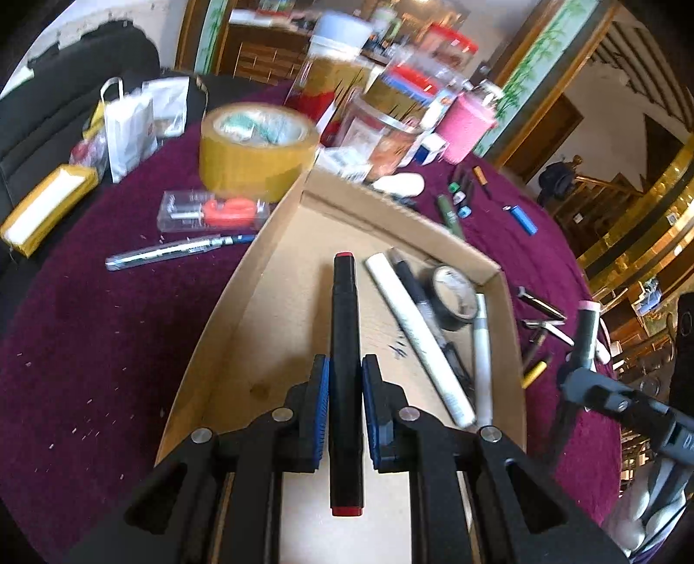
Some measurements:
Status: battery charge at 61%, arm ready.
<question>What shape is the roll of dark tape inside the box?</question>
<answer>It is round, like a ring with a hole in the middle.</answer>
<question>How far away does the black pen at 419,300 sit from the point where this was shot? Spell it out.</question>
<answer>eight inches</answer>
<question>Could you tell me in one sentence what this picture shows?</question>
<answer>A gripper holds a black pen-like stick over a shallow tan box with pens and a roll of tape in it, on a cluttered table with jars and more pens around.</answer>
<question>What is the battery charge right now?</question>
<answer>The battery charge is at 61%.</answer>
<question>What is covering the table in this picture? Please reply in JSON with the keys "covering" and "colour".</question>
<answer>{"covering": "cloth", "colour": "dark purple"}</answer>
